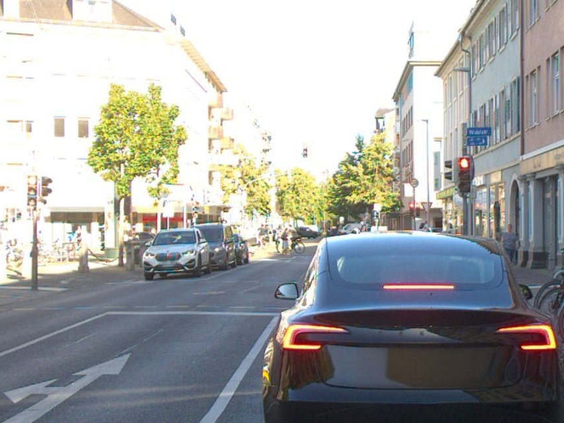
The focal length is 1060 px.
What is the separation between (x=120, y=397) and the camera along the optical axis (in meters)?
9.77

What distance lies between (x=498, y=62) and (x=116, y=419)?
38.9 metres

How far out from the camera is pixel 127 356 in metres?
12.8

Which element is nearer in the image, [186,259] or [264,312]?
[264,312]

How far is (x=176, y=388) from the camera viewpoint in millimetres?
10063

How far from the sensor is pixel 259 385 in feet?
34.4

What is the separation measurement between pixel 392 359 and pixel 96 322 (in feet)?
41.9

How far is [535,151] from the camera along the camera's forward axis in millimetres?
36254

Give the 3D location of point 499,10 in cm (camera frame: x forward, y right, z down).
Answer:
(4505, 934, -825)

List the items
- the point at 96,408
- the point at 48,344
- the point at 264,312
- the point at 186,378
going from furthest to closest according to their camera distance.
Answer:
the point at 264,312
the point at 48,344
the point at 186,378
the point at 96,408

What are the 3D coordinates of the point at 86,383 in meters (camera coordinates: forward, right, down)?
(10.58, -1.90, 1.60)

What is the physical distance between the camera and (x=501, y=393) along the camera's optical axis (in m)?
5.58

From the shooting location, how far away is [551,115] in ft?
112

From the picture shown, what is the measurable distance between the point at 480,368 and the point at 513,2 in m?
38.0

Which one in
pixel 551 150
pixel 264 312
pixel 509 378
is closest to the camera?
pixel 509 378

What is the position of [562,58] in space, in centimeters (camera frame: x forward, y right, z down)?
(3242, 873, -456)

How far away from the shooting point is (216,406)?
917 cm

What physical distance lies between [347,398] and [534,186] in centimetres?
3237

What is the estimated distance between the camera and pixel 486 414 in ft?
18.3

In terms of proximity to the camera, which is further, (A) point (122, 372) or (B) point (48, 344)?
(B) point (48, 344)

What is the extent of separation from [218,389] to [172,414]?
1216 millimetres

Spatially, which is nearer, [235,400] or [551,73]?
[235,400]

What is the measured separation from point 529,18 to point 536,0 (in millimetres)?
959
